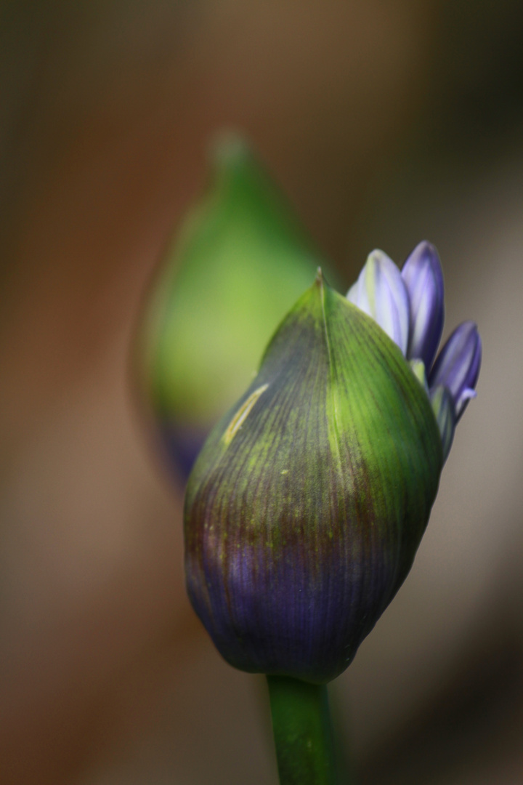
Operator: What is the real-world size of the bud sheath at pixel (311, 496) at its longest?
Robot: approximately 4.1 cm
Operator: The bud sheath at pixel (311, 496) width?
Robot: approximately 2.6 cm
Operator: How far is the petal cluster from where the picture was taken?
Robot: approximately 13.7 cm
